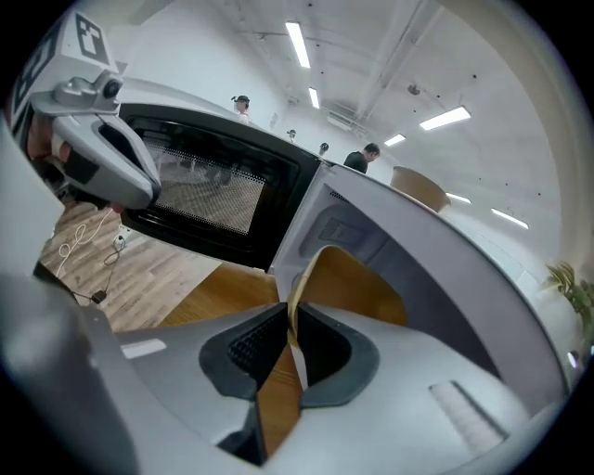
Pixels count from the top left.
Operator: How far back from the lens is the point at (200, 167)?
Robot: The point at (200, 167) sits about 17.7 centimeters away.
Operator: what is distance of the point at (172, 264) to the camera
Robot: 99.9 centimeters or so.
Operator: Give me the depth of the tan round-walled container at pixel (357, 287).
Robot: It's about 15.8 centimeters away.
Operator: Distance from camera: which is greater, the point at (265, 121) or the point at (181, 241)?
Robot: The point at (265, 121).
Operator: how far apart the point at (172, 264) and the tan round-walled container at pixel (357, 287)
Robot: Just about 144.1 centimeters.
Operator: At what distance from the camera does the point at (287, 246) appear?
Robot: Roughly 25.5 centimeters from the viewpoint.
